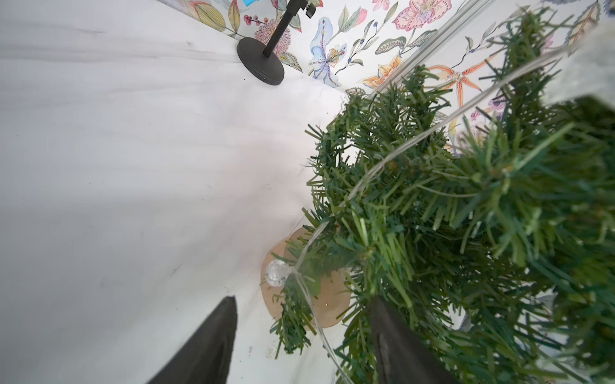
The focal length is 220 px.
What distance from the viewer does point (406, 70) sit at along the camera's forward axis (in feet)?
2.456

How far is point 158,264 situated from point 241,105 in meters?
0.265

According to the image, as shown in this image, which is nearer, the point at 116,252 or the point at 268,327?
the point at 116,252

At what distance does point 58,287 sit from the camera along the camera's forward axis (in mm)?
156

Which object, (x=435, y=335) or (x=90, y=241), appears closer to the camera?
(x=435, y=335)

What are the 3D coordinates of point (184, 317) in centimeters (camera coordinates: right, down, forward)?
(-10.9, 11.0, 19.5)

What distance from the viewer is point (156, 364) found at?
171mm

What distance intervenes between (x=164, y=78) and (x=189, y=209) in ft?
0.603

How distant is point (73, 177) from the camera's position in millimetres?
189

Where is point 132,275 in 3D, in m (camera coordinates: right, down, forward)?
(-0.148, 0.071, 0.185)

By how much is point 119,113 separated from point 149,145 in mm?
44

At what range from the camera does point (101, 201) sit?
7.62 inches

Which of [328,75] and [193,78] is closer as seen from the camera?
[193,78]

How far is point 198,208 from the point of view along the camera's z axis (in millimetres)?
247

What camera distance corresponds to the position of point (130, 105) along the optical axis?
0.249 metres

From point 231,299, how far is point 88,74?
0.295 meters

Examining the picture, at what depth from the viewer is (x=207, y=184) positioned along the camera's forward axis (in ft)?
0.872

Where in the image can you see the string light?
(415, 141)
